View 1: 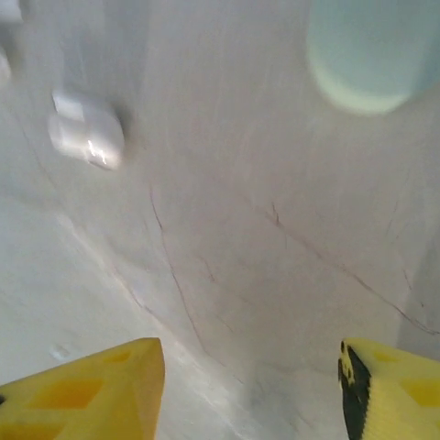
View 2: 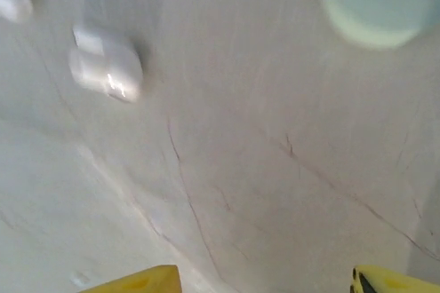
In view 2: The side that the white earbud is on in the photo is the left.
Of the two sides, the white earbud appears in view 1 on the left.
